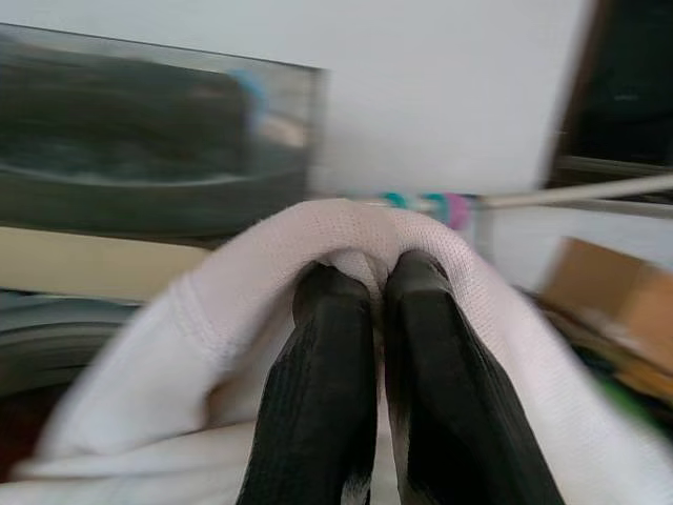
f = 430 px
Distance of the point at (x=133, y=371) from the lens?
9.7 cm.
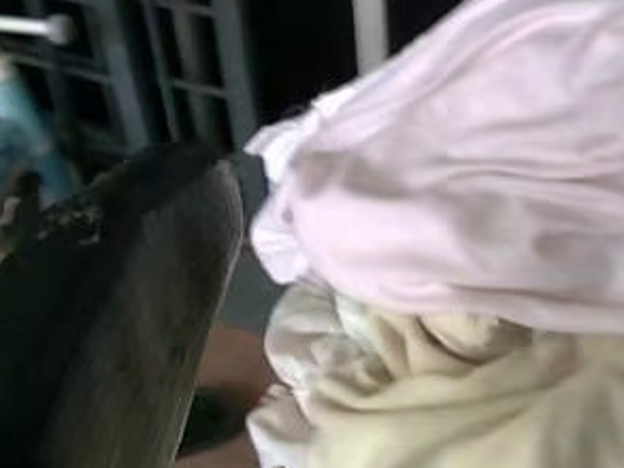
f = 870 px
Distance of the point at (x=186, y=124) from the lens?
133.1 cm.
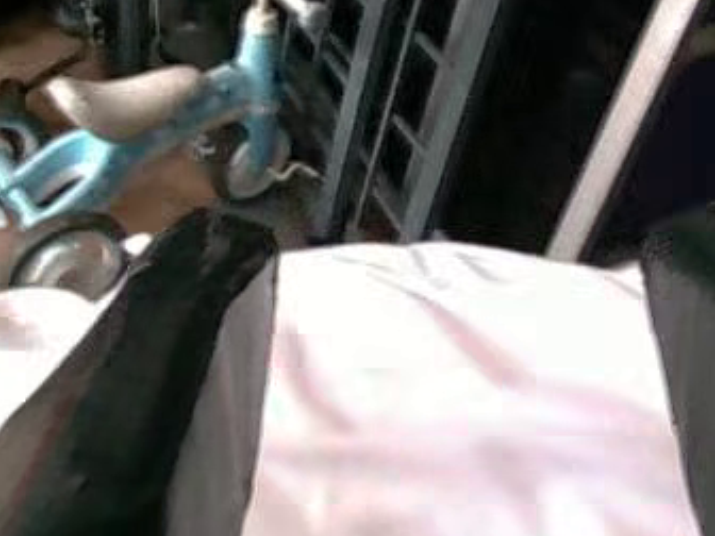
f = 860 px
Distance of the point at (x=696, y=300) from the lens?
8.4 cm.
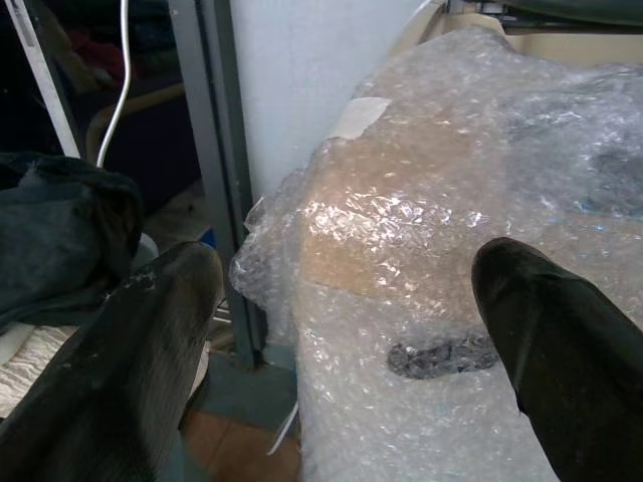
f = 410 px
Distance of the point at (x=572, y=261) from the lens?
15.7 cm.
